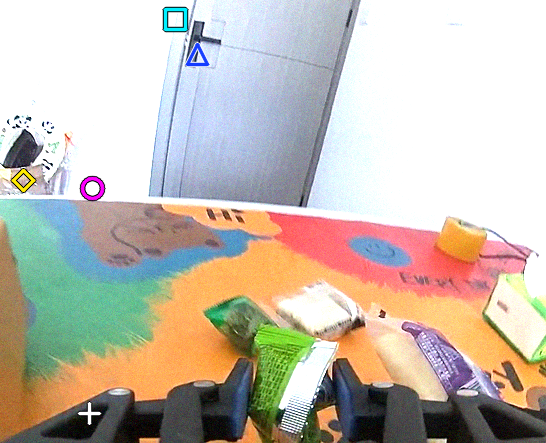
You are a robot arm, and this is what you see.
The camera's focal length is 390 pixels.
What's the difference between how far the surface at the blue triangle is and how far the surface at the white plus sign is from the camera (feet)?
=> 5.3 ft
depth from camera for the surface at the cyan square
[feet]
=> 5.2 ft
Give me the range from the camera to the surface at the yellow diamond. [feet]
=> 4.4 ft
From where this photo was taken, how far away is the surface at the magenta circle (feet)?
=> 5.8 ft
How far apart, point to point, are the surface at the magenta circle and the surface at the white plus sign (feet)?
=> 6.2 ft
